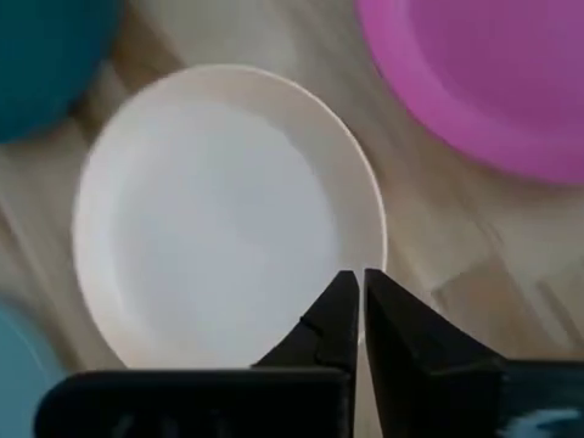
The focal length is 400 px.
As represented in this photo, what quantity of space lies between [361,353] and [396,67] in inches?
5.50

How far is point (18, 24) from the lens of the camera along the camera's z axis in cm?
26.6

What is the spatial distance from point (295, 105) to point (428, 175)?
0.078 metres

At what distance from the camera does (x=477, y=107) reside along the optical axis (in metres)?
0.171

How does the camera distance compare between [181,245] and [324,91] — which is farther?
[181,245]

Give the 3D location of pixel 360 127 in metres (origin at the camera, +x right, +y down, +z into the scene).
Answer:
(0.035, -0.046, 0.198)

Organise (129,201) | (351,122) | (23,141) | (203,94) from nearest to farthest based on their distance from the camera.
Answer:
1. (351,122)
2. (203,94)
3. (129,201)
4. (23,141)

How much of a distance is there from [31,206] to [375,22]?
0.248 m

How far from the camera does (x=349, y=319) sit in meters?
0.074

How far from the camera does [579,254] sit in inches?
6.56

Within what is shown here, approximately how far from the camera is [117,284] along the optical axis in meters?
0.248

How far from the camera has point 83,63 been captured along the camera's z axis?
25.0cm

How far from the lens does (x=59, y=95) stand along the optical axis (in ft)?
0.839

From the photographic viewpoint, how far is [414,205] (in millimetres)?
191

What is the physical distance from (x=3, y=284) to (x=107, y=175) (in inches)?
4.97

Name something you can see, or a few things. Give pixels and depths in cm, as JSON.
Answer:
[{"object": "magenta plate", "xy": [534, 84], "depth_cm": 16.8}]

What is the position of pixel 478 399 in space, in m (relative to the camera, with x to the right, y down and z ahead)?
(0.020, 0.019, 0.040)
